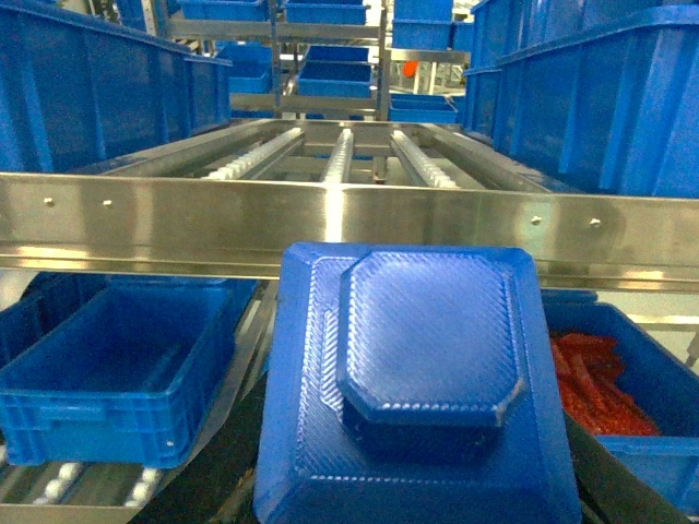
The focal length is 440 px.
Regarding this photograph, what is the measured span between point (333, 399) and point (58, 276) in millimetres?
1260

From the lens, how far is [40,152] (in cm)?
44.1

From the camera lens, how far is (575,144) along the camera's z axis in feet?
1.634

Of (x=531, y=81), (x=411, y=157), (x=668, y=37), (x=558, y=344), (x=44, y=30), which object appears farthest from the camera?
(x=558, y=344)

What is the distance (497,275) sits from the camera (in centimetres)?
6.7

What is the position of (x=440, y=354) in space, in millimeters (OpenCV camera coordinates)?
(11, 11, 61)

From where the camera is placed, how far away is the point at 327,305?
0.213 ft

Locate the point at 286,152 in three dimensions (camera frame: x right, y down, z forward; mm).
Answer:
(-158, -265, 961)

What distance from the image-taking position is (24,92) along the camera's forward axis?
0.420 meters

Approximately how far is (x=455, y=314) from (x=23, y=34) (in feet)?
1.703

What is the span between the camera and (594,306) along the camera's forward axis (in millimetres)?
1069

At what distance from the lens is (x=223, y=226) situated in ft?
1.385

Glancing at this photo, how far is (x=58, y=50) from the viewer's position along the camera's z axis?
45.1cm

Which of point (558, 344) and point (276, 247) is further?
point (558, 344)

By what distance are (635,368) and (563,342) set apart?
15.2 centimetres

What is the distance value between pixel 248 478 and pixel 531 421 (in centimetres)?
4.1

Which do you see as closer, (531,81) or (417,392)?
(417,392)

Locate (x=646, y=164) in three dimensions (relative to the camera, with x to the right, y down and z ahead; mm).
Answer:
(269, -103, 412)

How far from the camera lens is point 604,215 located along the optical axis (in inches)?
16.02

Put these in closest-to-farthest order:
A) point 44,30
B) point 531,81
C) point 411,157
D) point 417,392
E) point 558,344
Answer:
point 417,392
point 44,30
point 531,81
point 411,157
point 558,344

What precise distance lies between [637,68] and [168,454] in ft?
2.755

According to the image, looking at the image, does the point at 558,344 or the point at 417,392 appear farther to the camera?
the point at 558,344

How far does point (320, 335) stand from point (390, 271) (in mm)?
14
